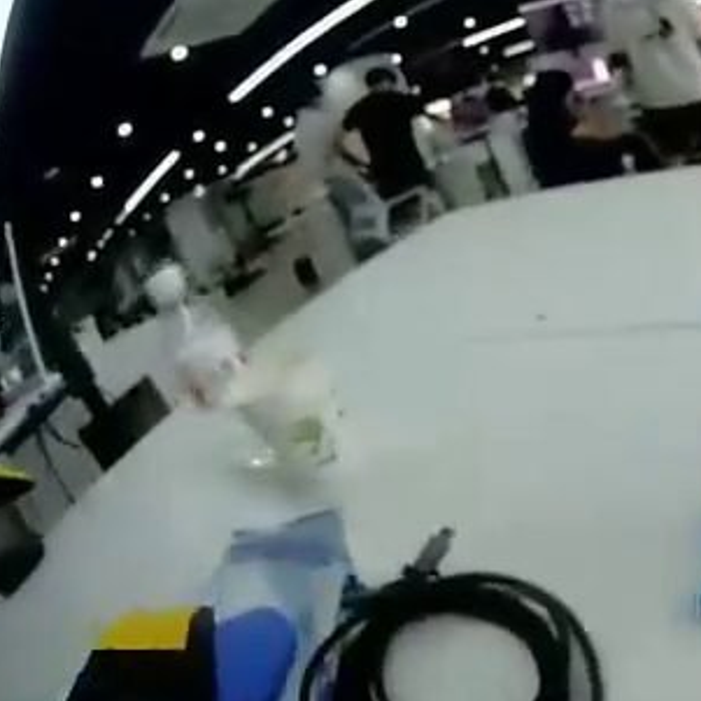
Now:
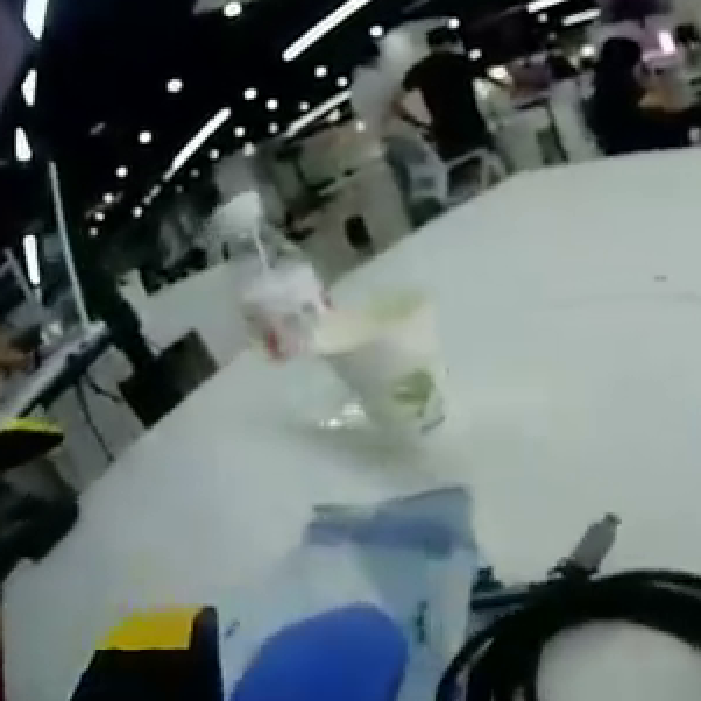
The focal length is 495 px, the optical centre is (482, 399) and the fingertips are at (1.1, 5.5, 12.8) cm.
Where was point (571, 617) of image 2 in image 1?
[411, 611]
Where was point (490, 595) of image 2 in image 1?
[355, 595]
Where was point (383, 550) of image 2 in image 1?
[285, 565]
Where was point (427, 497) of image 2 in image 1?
[309, 519]
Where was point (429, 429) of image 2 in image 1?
[325, 464]
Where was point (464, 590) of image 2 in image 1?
[336, 592]
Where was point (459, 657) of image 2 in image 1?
[325, 645]
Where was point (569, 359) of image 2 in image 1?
[450, 397]
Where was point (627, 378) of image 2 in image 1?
[497, 410]
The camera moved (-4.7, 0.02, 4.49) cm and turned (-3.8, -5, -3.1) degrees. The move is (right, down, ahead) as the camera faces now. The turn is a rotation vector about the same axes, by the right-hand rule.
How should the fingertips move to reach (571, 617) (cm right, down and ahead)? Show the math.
Same point in image 1: (411, 611)
Lens distortion: too large to triangulate
Depth ≈ 15.7 cm
Right of the camera ≈ 3.1 cm
Down from the camera ≈ 7.5 cm
Offset = (right, down, depth) - fingertips = (3.1, 7.5, 15.7) - (1.1, 5.5, 12.8) = (2.0, 2.0, 2.9) cm
Is that point where the fingertips would close? no
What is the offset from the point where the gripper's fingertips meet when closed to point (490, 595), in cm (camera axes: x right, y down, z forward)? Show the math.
Same point in image 1: (355, 595)
Lens distortion: too large to triangulate
Depth ≈ 17.5 cm
Right of the camera ≈ 0.3 cm
Down from the camera ≈ 7.3 cm
Offset = (right, down, depth) - fingertips = (0.3, 7.3, 17.5) - (1.1, 5.5, 12.8) = (-0.8, 1.8, 4.7) cm
Is that point where the fingertips would close? no
